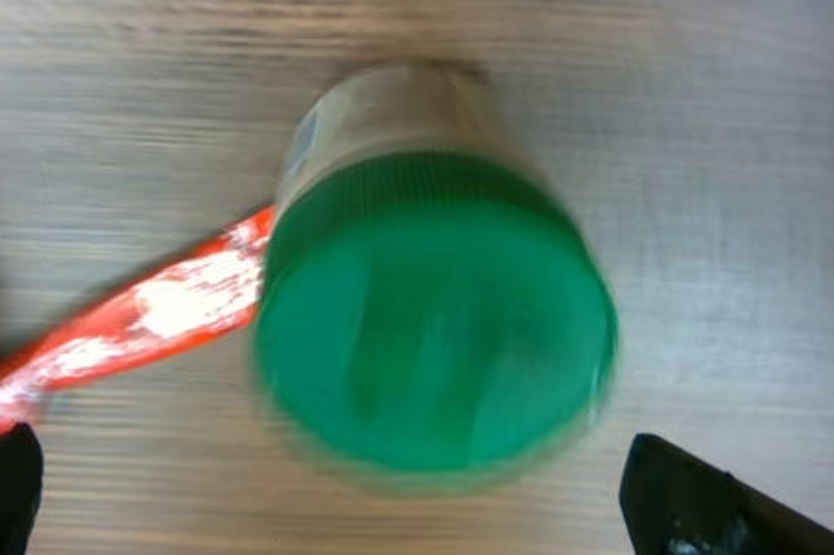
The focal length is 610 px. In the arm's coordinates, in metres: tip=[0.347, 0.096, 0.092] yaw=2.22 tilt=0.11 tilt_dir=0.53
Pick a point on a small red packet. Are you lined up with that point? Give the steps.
Small red packet: pixel (190, 300)
Going straight down, the gripper lands at: (331, 399)
Error right in the picture ≈ -0.049 m
Error up in the picture ≈ -0.045 m, after correcting for the viewing angle (in raw pixels, the point is above the landing spot)
Picture right, in the arm's axes = (cos(yaw), sin(yaw)) = (cos(2.22), sin(2.22)) = (-0.605, 0.797)
Picture up, in the arm's axes = (-sin(yaw), cos(yaw)) = (-0.797, -0.605)
Move = error right * picture right + error up * picture up = -0.049 * (-0.605, 0.797) + (-0.045) * (-0.797, -0.605) = (0.066, -0.012) m
New position = tip + move = (0.347, 0.096) + (0.066, -0.012) = (0.413, 0.084) m
Length of the move = sqrt(0.066^2 + (-0.012)^2) = 0.067 m
Lined up (within 0.02 m)? 0.067 >= 0.02, so no
